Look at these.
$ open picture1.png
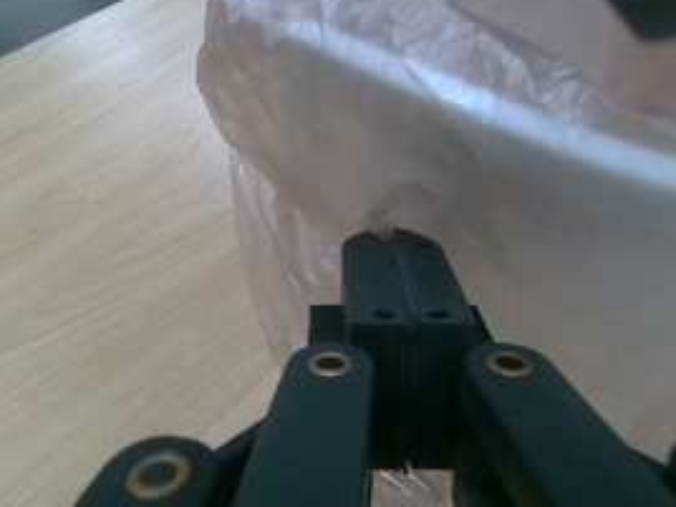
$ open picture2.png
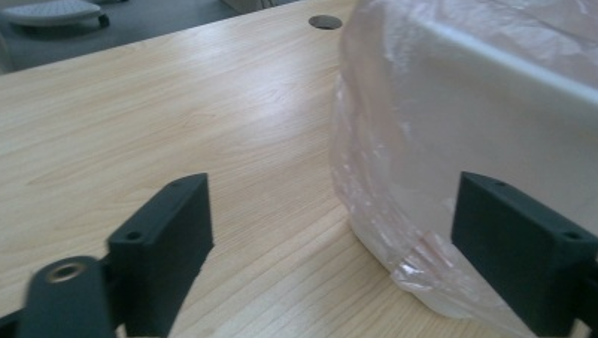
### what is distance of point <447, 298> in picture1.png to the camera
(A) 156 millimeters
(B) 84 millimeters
(B) 84 millimeters

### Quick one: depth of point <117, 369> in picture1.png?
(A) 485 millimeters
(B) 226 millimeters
(B) 226 millimeters

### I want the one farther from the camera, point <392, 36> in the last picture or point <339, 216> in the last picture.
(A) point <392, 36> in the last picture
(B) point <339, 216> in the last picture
(B) point <339, 216> in the last picture

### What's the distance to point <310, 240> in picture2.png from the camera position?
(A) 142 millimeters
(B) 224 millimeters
(B) 224 millimeters

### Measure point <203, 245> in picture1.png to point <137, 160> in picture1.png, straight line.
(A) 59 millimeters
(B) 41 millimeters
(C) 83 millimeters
(C) 83 millimeters

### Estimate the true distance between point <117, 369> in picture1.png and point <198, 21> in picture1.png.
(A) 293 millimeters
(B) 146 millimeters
(A) 293 millimeters

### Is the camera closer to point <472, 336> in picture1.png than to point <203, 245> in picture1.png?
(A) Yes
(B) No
(A) Yes

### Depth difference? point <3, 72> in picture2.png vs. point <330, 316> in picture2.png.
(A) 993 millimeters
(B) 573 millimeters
(A) 993 millimeters

